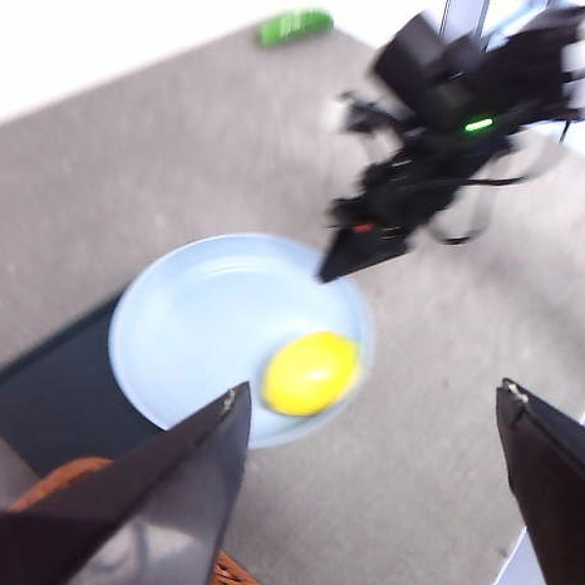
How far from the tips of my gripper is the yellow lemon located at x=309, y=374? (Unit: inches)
15 in

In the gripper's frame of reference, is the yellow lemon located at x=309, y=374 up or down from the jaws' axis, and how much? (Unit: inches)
down 7 in

